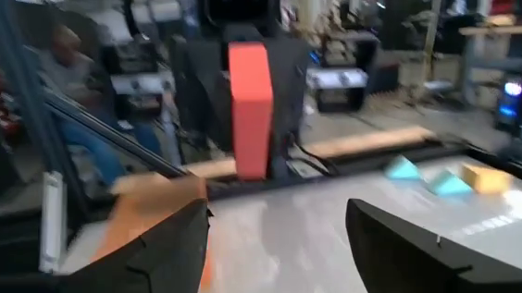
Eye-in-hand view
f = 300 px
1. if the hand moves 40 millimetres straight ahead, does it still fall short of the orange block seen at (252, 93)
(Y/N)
N
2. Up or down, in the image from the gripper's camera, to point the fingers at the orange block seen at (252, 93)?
up
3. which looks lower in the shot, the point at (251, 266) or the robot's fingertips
the point at (251, 266)
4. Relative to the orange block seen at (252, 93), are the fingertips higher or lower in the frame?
lower
